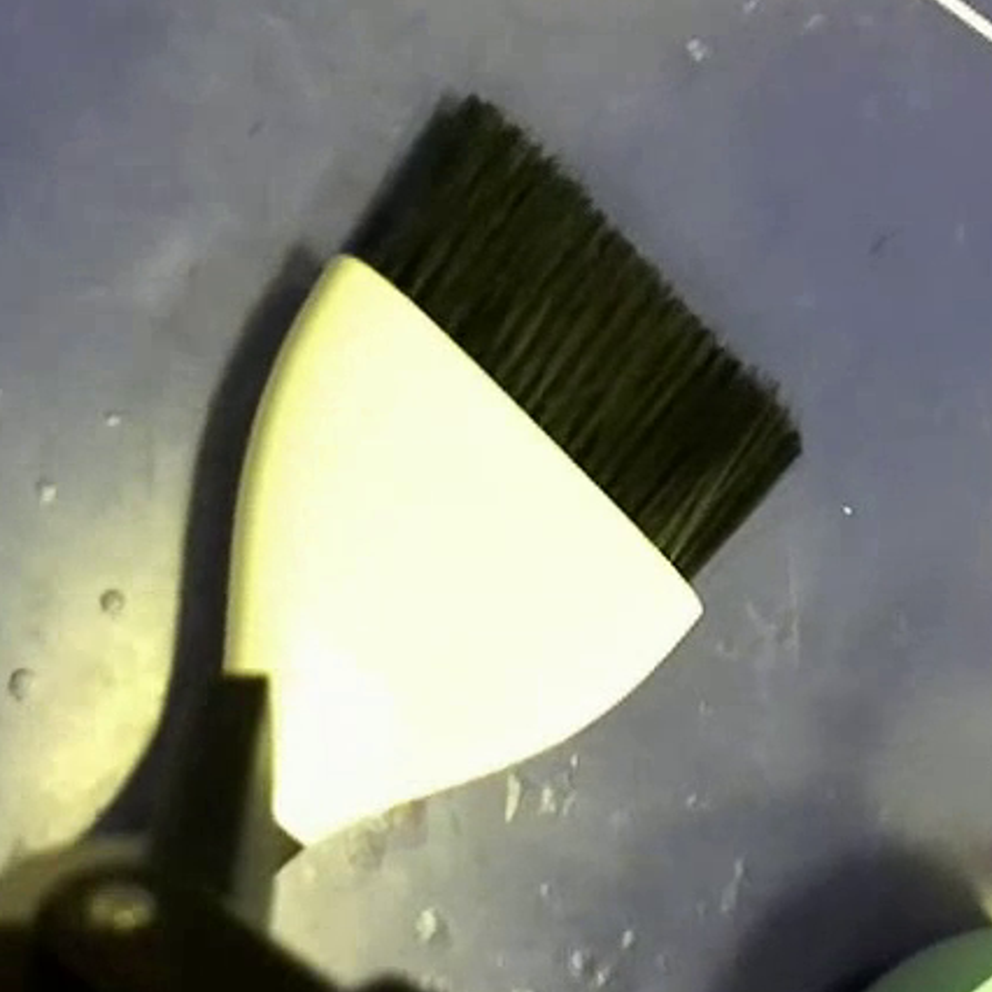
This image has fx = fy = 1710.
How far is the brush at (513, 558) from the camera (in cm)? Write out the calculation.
Real size ≈ 13.8 cm
Edge pixels: (268, 381), (657, 662)
Size in the image = √((657 − 268)² + (662 − 381)²) = 480 px
Distance from the camera = focal length × real size ÷ size in the image = 1710 × 13.8 ÷ 480 = 49.2 cm
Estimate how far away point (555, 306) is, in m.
0.48
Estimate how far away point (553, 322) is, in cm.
48.2
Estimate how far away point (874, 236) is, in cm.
54.2
